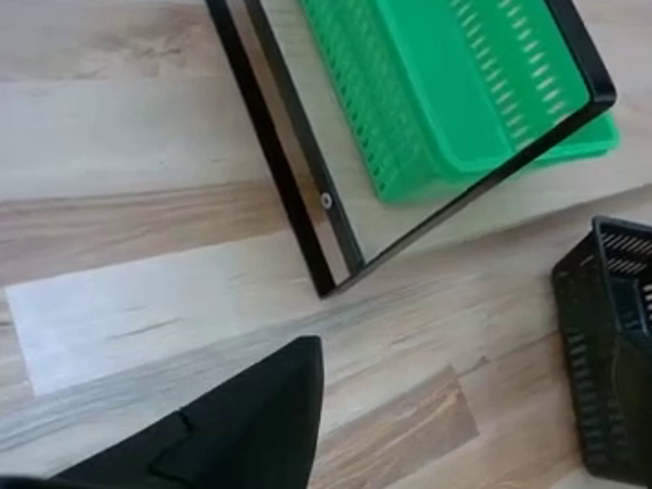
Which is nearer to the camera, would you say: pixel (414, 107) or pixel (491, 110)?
Pixel (414, 107)
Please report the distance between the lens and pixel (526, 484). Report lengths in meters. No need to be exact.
Approx. 0.31 meters
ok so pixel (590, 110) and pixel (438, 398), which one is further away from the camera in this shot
Pixel (438, 398)
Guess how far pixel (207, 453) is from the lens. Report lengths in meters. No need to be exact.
Approx. 0.07 meters
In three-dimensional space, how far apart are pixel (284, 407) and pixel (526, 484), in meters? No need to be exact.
Approx. 0.27 meters
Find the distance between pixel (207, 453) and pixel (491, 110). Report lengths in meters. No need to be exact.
Approx. 0.28 meters
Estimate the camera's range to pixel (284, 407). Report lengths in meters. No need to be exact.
Approx. 0.08 meters
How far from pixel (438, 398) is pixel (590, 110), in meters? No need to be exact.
Approx. 0.19 meters
